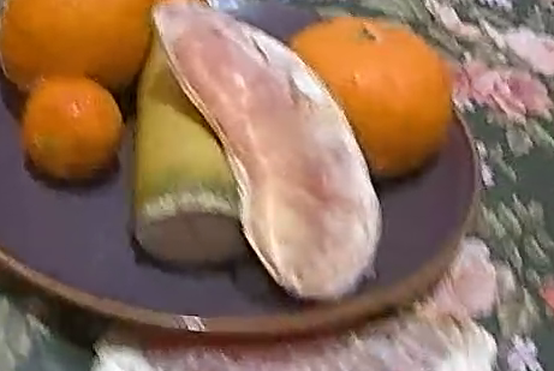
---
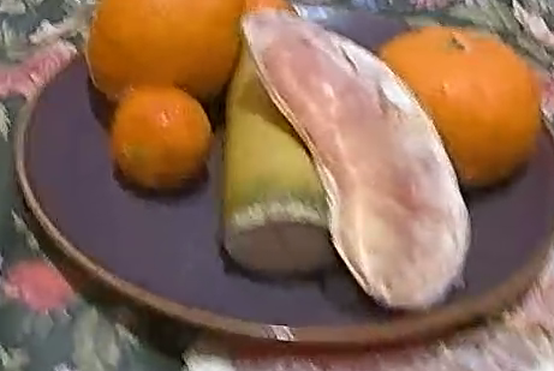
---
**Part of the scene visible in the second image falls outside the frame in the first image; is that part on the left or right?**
left

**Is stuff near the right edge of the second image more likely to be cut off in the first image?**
no

